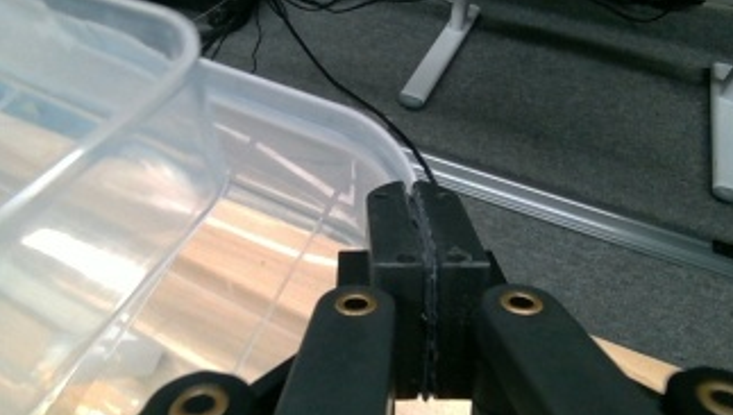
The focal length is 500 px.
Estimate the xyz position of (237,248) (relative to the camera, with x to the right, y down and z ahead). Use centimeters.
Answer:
(-7.0, 2.2, 26.8)

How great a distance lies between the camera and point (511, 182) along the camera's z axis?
1162 millimetres

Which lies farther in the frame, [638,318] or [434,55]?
[434,55]

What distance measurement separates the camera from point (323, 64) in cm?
140.7

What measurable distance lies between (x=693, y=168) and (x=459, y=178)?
0.579 meters

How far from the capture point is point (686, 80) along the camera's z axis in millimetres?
1377

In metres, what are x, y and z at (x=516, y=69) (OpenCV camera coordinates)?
(0.432, -0.400, 1.406)

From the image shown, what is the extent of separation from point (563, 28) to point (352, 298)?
167.8 centimetres

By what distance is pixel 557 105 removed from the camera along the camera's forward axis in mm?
1318

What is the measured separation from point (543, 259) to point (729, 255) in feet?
1.313

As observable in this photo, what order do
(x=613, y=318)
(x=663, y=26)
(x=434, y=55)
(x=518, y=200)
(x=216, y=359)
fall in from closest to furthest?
(x=216, y=359) → (x=613, y=318) → (x=518, y=200) → (x=434, y=55) → (x=663, y=26)

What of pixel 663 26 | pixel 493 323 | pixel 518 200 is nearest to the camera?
pixel 493 323

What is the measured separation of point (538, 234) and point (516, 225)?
2.03 inches

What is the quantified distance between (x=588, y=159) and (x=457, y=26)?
564mm

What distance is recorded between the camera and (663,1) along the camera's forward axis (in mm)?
1556

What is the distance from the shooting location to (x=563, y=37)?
4.894ft

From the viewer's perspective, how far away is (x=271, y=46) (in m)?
1.454

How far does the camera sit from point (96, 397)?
0.230 m

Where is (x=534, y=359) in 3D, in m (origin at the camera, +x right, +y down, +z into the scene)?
(0.022, 0.020, 0.065)

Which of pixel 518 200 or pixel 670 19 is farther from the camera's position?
pixel 670 19

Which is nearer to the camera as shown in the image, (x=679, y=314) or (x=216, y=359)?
(x=216, y=359)

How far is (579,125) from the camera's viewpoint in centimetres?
127.2

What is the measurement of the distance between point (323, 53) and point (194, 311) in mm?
1289
